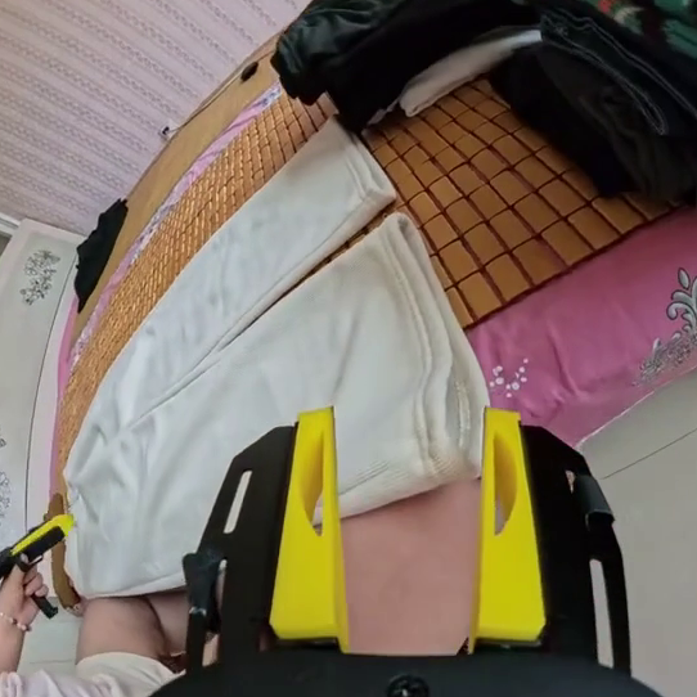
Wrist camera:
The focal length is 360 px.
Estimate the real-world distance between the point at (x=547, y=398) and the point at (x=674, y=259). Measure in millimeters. 144
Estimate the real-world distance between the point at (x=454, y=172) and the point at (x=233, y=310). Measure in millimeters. 308
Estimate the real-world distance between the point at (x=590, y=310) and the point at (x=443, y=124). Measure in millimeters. 282
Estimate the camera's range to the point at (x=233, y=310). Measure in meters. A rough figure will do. 0.47
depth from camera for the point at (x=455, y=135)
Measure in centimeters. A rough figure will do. 35
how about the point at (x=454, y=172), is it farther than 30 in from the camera No.
